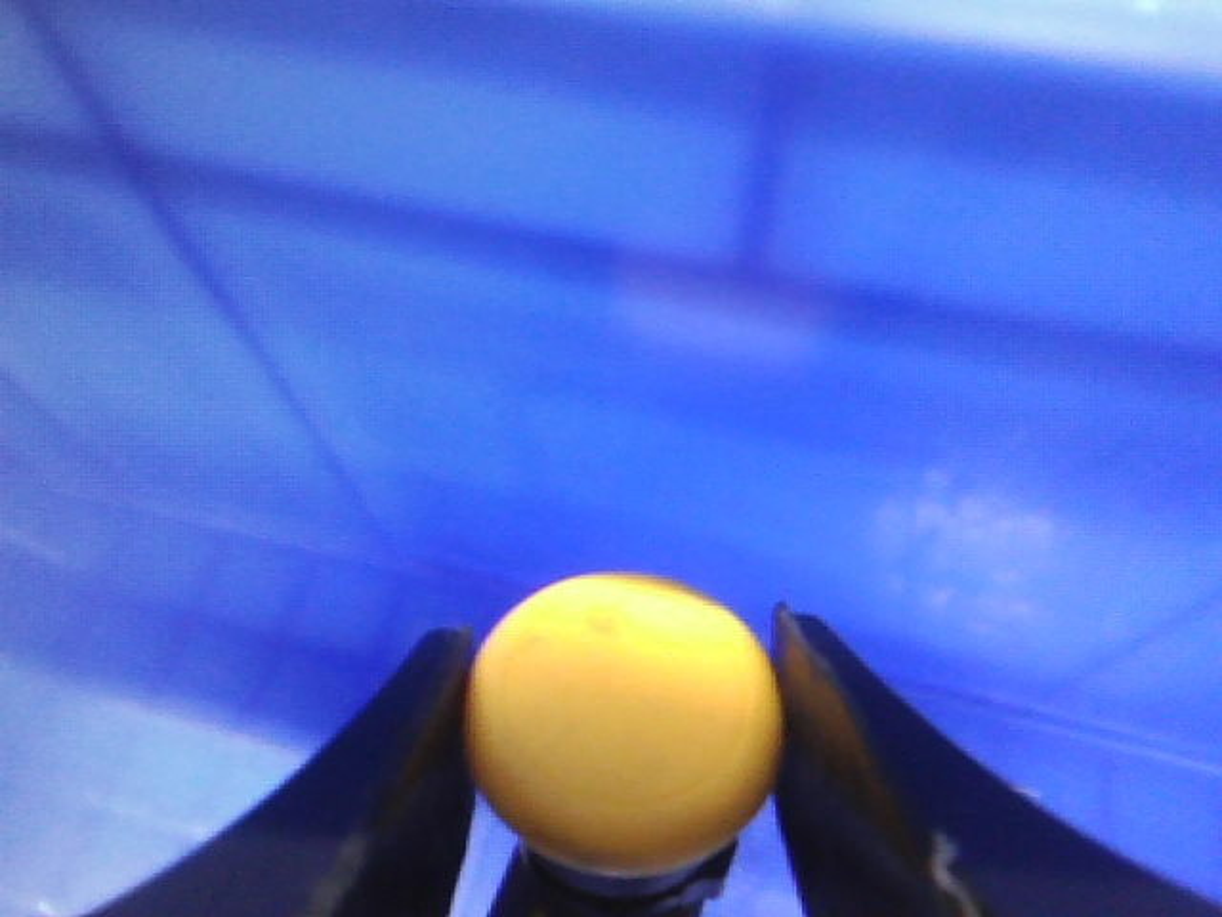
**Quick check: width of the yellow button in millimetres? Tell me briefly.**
Just about 31mm.

